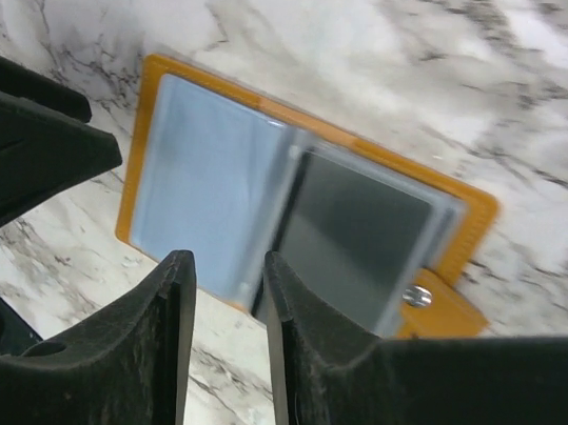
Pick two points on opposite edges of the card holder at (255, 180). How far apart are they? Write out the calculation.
Real span ~ 15.5 cm
Edges: (130, 151), (450, 286)
Span in the image = sqrt((450 - 130)**2 + (286 - 151)**2) = 347 px
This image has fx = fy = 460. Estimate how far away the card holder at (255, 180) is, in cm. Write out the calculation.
Distance = focal length * real span / span in the image = 460 * 15.5 / 347 = 20.5 cm
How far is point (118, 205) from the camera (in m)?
0.251
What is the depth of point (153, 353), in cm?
8.8
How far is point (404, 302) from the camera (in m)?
0.178
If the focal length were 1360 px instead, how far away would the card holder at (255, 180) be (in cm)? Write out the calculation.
Distance = focal length * real span / span in the image = 1360 * 15.5 / 347 = 60.7 cm
